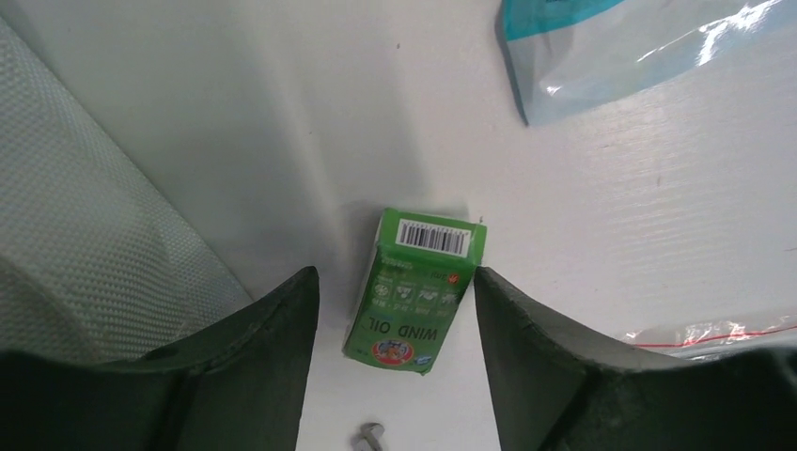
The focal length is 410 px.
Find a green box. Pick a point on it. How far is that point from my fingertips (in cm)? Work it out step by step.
Where the fingertips would meet: pixel (396, 276), depth ~ 14.9 cm
Green box: pixel (427, 246), depth ~ 12.5 cm
Forward = object depth - fingertip depth = 12.5 - 14.9 = -2.4 cm
Right of the fingertips ~ 1.0 cm
Down from the fingertips ~ -1.2 cm
Distance = sqrt(forward**2 + right**2 + down**2) = sqrt((-2.4)**2 + 1.0**2 + (-1.2)**2) = 2.9 cm
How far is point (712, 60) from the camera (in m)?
0.109
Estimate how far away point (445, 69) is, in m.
0.111
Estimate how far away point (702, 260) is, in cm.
14.8
